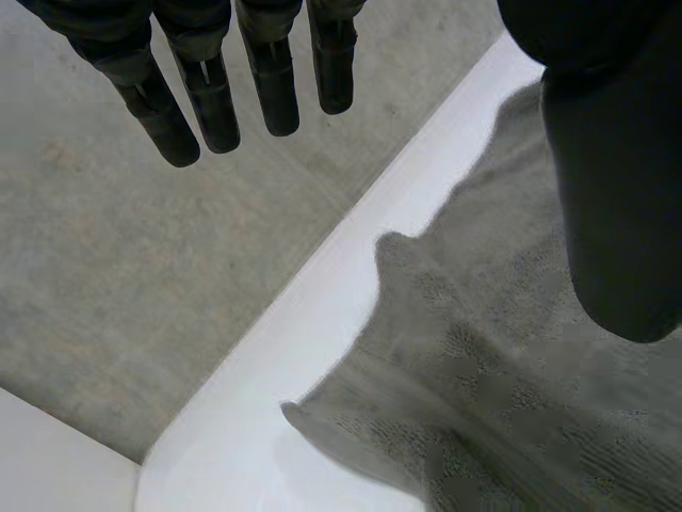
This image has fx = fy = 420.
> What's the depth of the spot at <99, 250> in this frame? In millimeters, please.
~655 millimeters
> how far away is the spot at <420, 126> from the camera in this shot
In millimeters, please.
~829 millimeters
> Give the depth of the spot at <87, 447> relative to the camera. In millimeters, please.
~641 millimeters
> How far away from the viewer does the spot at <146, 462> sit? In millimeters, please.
~677 millimeters
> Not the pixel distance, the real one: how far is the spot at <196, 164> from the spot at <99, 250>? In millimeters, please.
~204 millimeters
